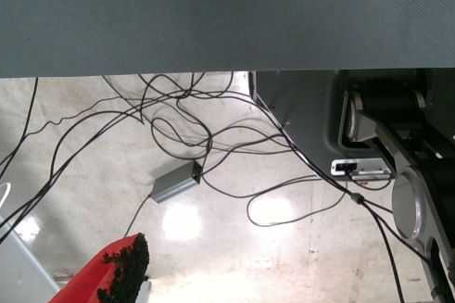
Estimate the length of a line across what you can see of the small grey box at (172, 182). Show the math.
Actual size ≈ 21.5 cm
Edge pixels: (151, 193), (201, 169)
Apparent size = √((201 - 151)² + (193 - 169)²) = 55 px
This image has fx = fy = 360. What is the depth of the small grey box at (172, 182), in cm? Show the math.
Depth = focal length · actual size / apparent size = 360 · 21.5 / 55 = 140.7 cm
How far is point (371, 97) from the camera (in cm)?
82.4
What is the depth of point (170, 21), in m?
0.17
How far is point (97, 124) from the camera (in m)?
1.26
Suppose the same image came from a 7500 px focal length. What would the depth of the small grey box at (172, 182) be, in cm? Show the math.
Depth = focal length · actual size / apparent size = 7500 · 21.5 / 55 = 2931.8 cm
